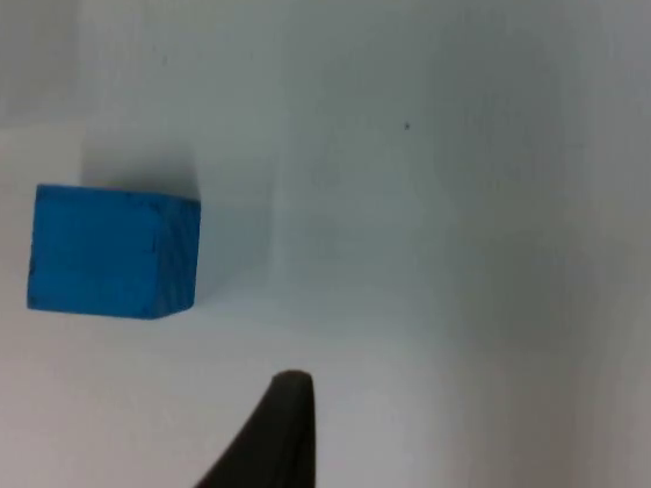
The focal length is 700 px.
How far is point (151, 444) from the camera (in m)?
0.311
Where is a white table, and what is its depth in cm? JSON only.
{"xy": [462, 163], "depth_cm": 30.3}
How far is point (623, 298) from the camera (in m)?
0.294
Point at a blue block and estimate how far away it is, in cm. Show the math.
Position in the image: (111, 252)
Endpoints: (31, 246), (197, 260)
Span in pixels = sqrt((197 - 31)**2 + (260 - 246)**2) = 167 px
True span ~ 6.6 cm
Depth = focal length * true span / span in pixels = 700 * 6.6 / 167 = 27.7 cm
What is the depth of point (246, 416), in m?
0.307
